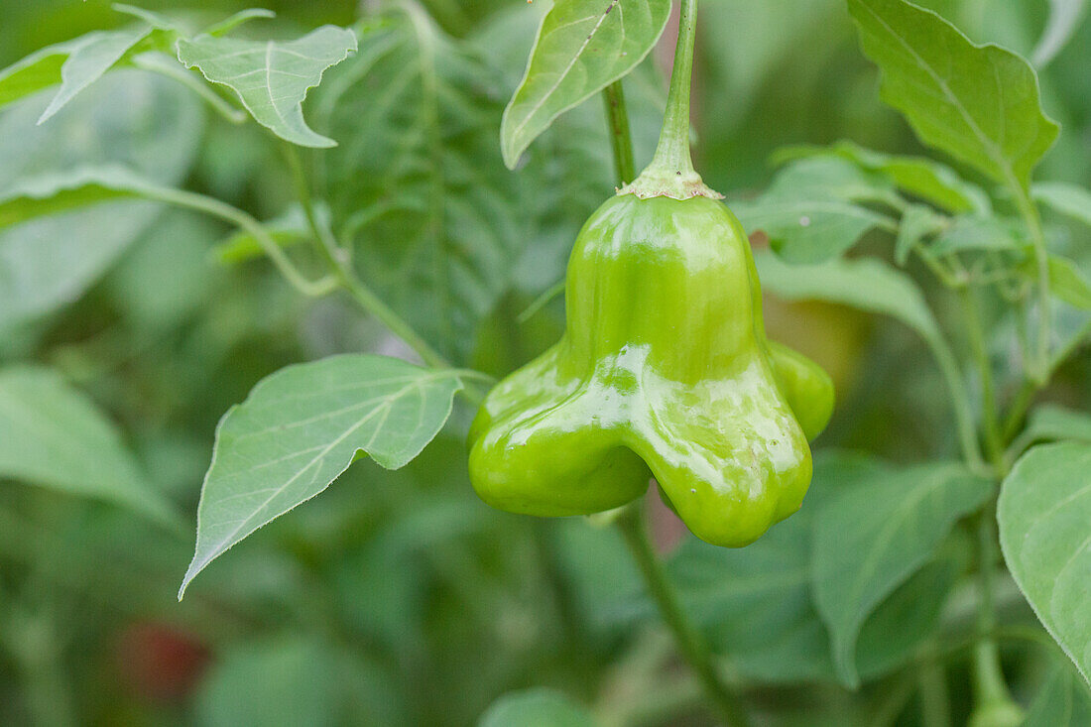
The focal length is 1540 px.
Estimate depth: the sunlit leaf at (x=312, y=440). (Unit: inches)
9 inches
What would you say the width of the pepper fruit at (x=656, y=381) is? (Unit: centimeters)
5 centimeters
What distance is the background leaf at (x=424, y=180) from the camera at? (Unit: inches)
12 inches
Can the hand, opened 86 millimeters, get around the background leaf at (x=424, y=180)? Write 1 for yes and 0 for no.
1
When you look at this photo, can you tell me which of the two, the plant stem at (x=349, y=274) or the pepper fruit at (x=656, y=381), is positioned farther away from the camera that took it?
the plant stem
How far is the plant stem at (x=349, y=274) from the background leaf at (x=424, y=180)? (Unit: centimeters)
3 centimeters
